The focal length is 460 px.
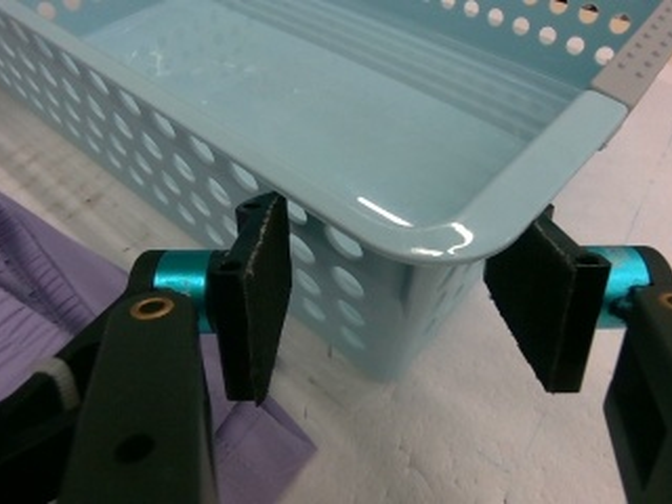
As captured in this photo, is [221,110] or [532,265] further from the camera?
[221,110]

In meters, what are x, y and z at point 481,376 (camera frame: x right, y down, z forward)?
(0.047, 0.041, 0.146)

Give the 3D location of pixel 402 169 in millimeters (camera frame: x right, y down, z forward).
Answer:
(30, -37, 204)

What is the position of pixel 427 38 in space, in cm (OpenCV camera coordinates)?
(5.4, -12.6, 26.7)

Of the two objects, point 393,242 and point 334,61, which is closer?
point 393,242

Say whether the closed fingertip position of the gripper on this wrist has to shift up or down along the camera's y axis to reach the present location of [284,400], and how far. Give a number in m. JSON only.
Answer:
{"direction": "down", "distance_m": 0.040}

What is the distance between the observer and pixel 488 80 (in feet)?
0.796

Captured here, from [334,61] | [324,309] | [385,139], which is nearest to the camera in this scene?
[324,309]

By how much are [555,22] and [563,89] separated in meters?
0.034

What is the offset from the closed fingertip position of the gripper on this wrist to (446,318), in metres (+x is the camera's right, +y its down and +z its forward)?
(0.025, 0.016, 0.043)

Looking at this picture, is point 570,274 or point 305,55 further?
point 305,55

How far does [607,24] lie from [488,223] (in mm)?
194

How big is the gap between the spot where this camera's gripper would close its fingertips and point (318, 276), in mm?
17

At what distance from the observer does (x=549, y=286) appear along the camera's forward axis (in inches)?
3.20

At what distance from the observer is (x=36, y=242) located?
7.03 inches

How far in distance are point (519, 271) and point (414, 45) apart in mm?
214

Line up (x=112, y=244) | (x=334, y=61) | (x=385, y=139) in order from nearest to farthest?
(x=112, y=244), (x=385, y=139), (x=334, y=61)

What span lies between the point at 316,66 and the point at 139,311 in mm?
214

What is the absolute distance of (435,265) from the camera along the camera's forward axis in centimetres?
7.5

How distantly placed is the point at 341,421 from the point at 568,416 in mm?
70

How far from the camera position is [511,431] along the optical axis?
135 millimetres

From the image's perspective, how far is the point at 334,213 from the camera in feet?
0.275

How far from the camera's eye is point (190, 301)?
0.075 metres

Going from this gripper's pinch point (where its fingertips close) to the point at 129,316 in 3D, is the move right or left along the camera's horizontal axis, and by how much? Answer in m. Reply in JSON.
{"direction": "left", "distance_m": 0.045}

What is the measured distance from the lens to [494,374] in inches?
5.77

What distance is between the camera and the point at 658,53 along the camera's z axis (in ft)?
0.367

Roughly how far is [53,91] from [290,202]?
0.146 m
